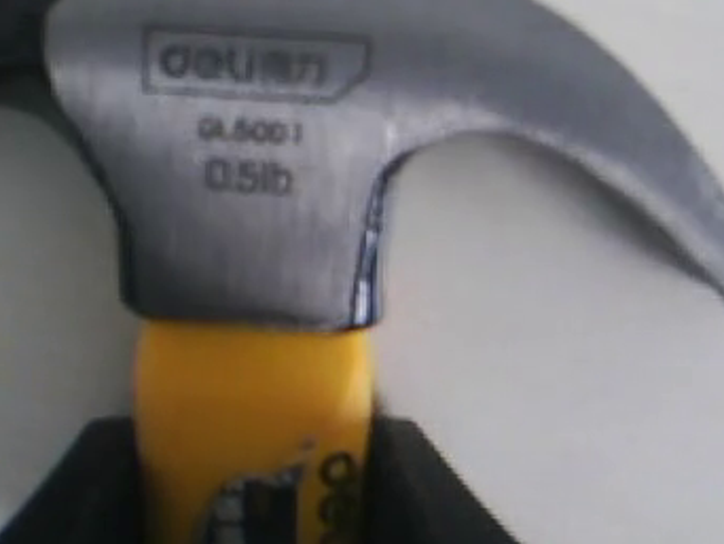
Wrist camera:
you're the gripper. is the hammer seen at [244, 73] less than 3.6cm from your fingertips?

no

